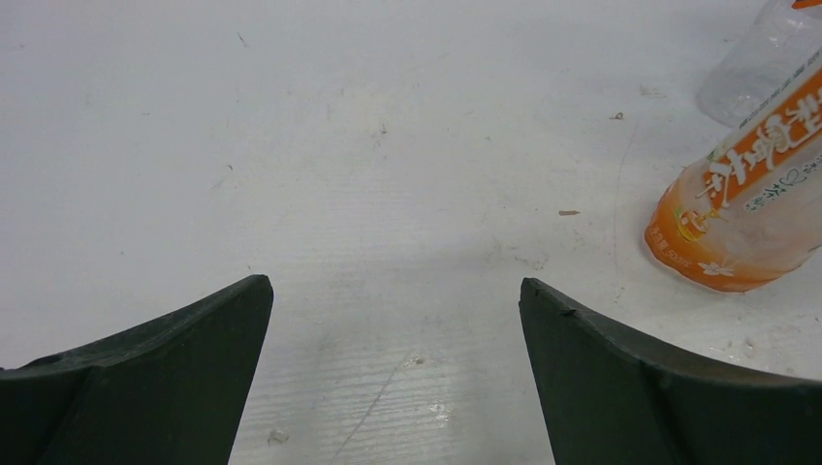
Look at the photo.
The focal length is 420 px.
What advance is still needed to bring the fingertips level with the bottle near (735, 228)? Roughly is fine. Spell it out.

Thirty-eight millimetres

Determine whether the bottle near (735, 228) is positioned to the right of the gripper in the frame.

Yep

